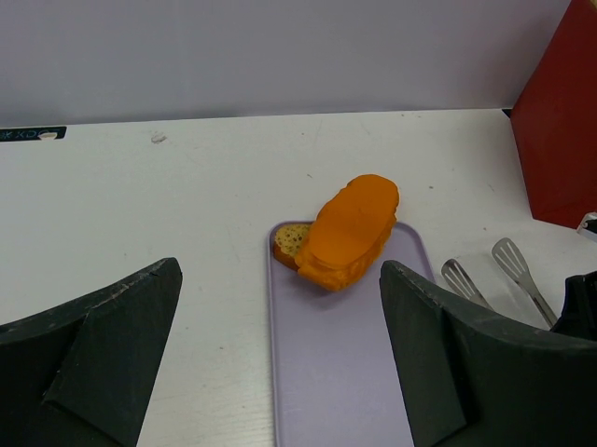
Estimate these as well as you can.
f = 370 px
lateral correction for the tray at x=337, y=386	right
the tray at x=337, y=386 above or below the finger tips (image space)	below
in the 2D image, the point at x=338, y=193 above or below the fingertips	above
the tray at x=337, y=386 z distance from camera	16 inches
